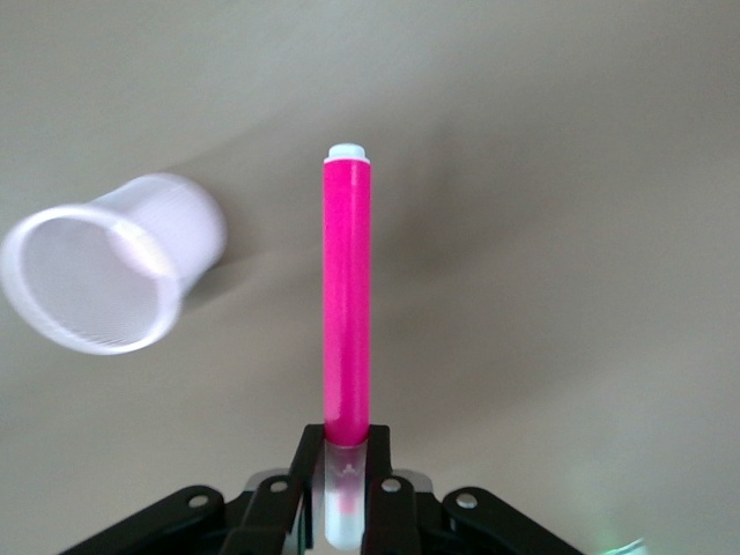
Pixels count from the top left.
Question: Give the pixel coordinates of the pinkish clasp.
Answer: I can't answer that: there isn't a pinkish clasp in the photo.

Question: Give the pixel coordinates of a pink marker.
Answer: 347,304

